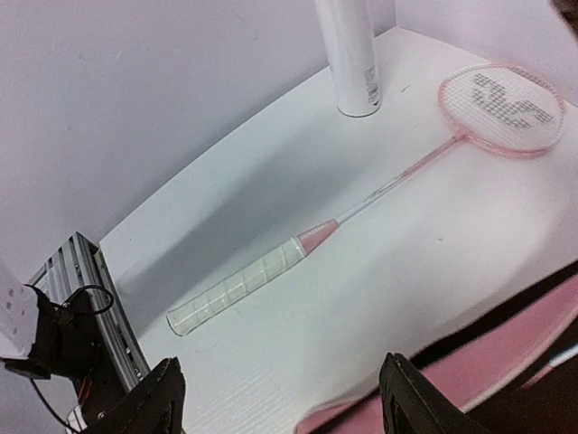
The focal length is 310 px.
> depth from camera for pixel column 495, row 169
315 millimetres
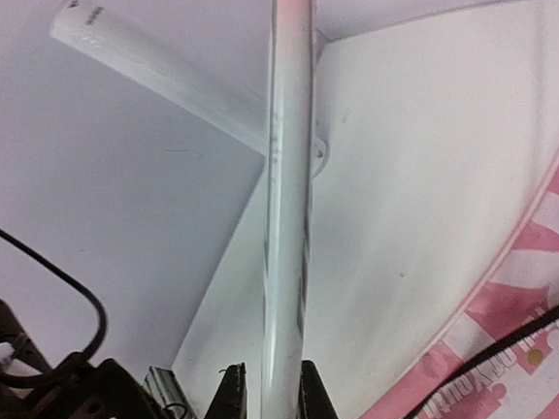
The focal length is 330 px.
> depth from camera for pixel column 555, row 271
176 millimetres
